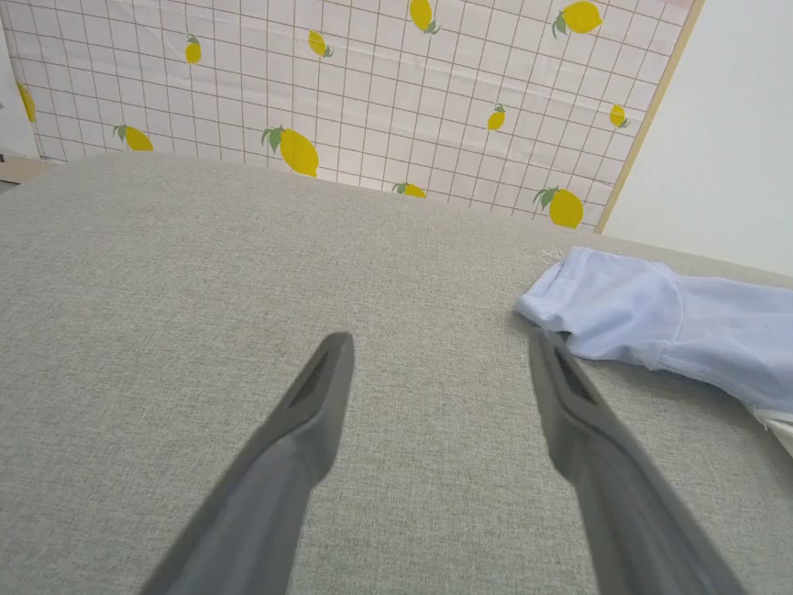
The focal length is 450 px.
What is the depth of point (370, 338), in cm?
26.0
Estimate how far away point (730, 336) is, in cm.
25.9
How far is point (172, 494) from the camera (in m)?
0.177
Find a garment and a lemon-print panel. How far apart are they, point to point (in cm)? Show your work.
Garment: at (762, 348), depth ≈ 25.0 cm
Lemon-print panel: at (358, 102), depth ≈ 87.3 cm
Offset in the image plane ≈ 54.7 cm
Depth offset = 87.3 − 25.0 = 62.3 cm
Distance = √(offset in the image plane² + depth offset²) = √(54.7² + 62.3²) = 82.9 cm
